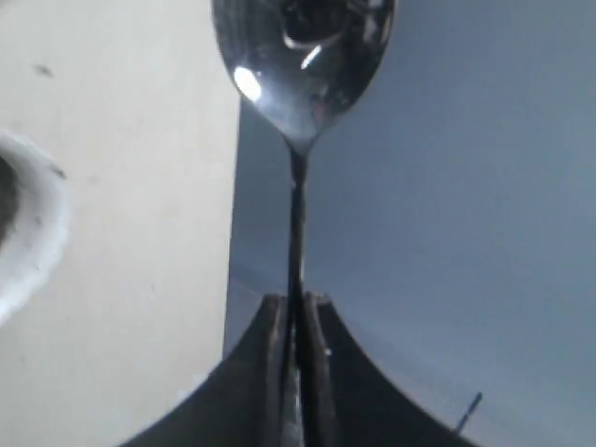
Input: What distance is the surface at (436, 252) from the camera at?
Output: Approximately 32.0in.
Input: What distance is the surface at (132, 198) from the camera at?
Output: Approximately 16.5in.
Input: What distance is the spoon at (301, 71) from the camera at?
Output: Approximately 4.1in.
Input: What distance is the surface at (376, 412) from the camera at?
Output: Approximately 2.7in.
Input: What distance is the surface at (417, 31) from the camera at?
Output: Approximately 26.2in.
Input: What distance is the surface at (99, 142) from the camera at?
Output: Approximately 14.2in.
